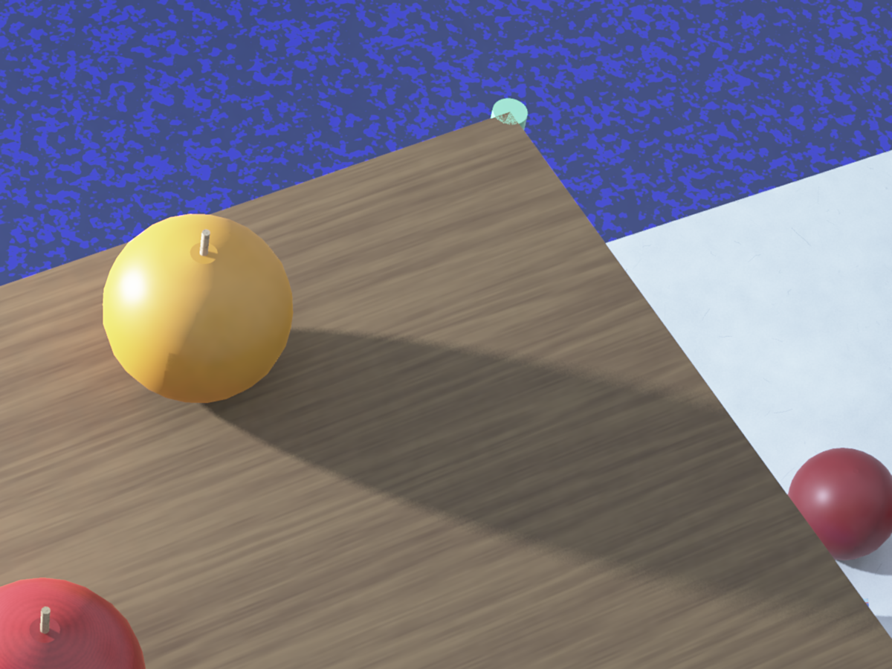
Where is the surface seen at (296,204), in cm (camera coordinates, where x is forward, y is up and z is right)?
(113.2, 4.4, -5.1)

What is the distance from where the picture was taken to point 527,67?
311.1cm

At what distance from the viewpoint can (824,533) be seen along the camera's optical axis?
1655mm

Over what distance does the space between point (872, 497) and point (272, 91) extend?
1481mm

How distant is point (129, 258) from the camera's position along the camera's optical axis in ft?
3.44

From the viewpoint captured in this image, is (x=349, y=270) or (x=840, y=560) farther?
(x=840, y=560)

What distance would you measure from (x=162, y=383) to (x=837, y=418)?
0.76m

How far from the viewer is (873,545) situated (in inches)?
65.42

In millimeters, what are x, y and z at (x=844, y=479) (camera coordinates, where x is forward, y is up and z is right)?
(1651, -72, 198)

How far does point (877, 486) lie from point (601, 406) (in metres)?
0.59

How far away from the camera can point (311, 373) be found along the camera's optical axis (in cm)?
108.7

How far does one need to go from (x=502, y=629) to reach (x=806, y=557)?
4.16 inches

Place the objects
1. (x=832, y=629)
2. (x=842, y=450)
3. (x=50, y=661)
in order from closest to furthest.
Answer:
(x=50, y=661) < (x=832, y=629) < (x=842, y=450)

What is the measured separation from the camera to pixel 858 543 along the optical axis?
5.432 ft

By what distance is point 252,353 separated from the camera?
1.04 m

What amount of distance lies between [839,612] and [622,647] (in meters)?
0.07

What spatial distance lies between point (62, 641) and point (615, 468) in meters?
0.22

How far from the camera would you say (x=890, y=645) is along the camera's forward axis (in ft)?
3.44

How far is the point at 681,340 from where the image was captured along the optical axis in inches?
69.53

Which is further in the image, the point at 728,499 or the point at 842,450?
the point at 842,450

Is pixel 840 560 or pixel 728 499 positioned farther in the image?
pixel 840 560

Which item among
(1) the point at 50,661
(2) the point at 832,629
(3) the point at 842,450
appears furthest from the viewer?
(3) the point at 842,450

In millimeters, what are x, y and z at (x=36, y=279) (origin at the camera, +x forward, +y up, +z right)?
(1097, 18, -135)
